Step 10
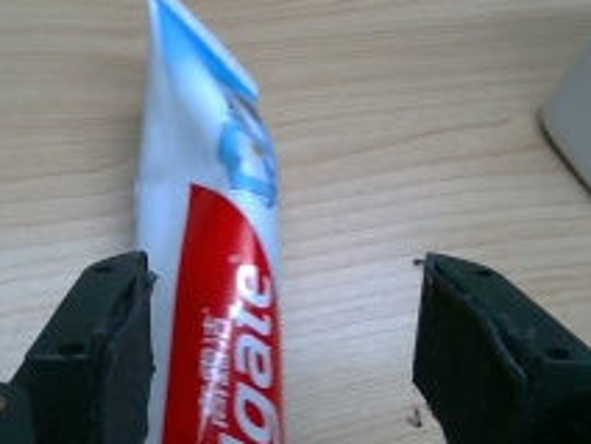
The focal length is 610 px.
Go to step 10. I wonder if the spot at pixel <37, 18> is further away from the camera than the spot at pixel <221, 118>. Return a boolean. true
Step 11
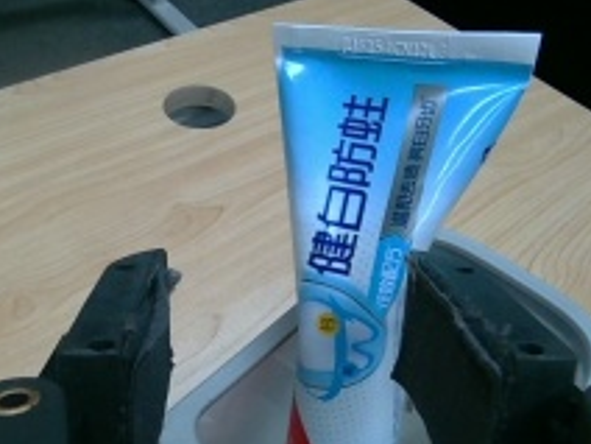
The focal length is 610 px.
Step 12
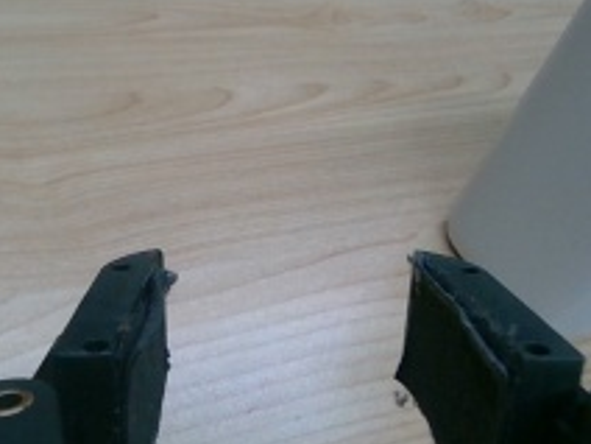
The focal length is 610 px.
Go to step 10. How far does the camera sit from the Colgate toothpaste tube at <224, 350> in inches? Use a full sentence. The depth of the Colgate toothpaste tube at <224, 350> is 5.2 inches.
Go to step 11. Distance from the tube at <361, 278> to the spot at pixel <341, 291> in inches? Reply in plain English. Straight-line distance, the spot at pixel <341, 291> to the tube at <361, 278>: 0.2 inches.
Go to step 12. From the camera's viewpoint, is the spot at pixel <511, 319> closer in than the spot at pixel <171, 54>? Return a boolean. true
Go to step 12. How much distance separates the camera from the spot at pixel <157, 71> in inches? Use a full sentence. From where the picture was taken, the spot at pixel <157, 71> is about 10.8 inches away.
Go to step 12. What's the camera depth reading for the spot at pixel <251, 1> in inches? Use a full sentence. The spot at pixel <251, 1> has a depth from the camera of 13.2 inches.
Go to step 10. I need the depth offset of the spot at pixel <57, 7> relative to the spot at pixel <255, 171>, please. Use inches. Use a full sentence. The camera's distance to the spot at pixel <57, 7> is greater than its distance to the spot at pixel <255, 171> by 3.0 inches.
